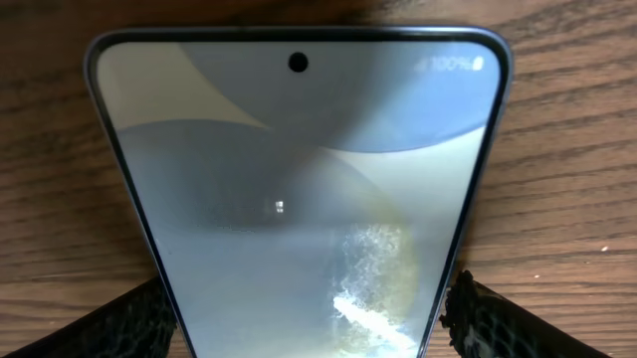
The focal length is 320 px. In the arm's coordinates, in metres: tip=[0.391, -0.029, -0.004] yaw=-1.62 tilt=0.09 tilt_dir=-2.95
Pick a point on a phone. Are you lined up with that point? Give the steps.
Phone: at (302, 134)
Where the gripper would land: (316, 293)
Offset right in the image ~ -0.003 m
Offset up in the image ~ 0.052 m
Image right, in the arm's axes = (cos(yaw), sin(yaw)) = (cos(-1.62), sin(-1.62)) = (-0.049, -0.999)
Image up, in the arm's axes = (-sin(yaw), cos(yaw)) = (0.999, -0.049)
Move = offset right * image right + offset up * image up = -0.003 * (-0.049, -0.999) + 0.052 * (0.999, -0.049) = (0.052, 0.000) m
New position = tip + move = (0.391, -0.029) + (0.052, 0.000) = (0.443, -0.029) m
Distance to move = sqrt(0.052**2 + 0.000**2) = 0.052 m
Lined up (within 0.02 m)? 0.052 >= 0.02, so no
